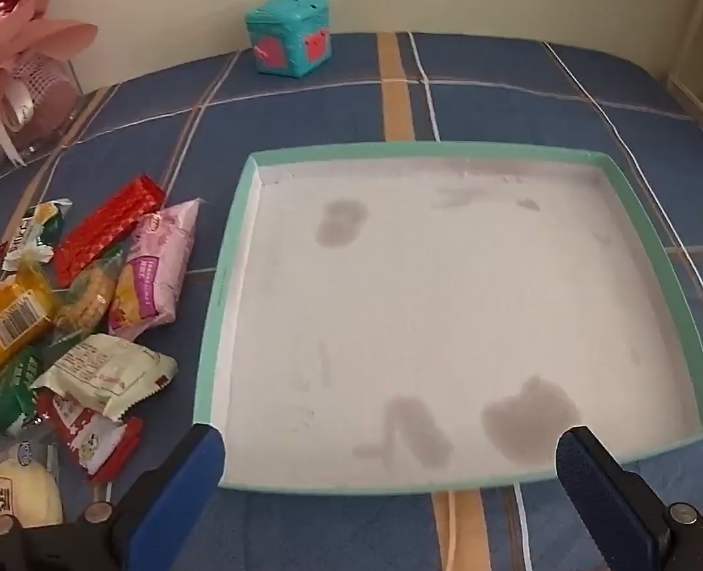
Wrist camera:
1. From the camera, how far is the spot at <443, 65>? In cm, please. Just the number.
41.3
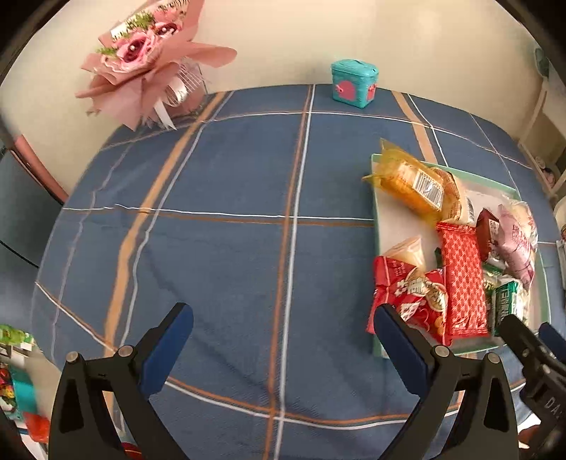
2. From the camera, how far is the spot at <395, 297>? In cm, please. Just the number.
14.9
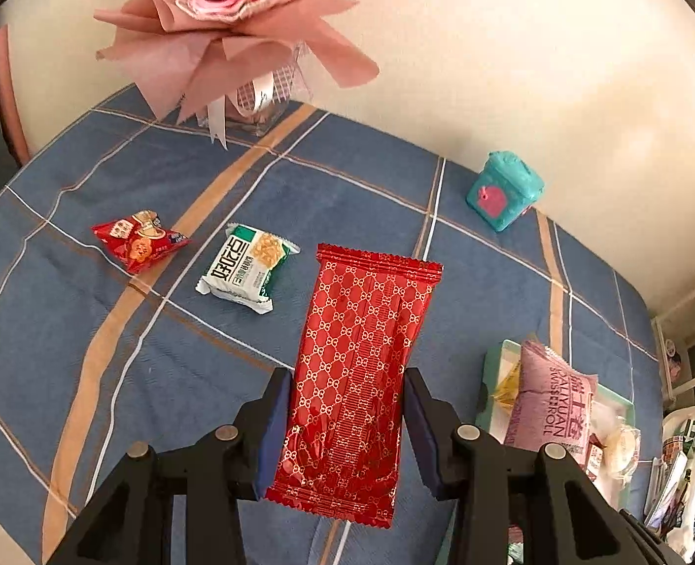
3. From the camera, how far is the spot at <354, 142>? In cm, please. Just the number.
40.7
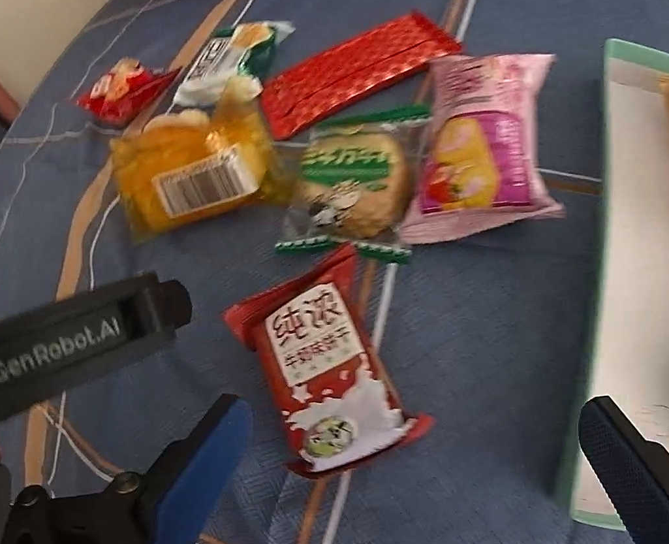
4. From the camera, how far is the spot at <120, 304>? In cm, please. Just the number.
8.8
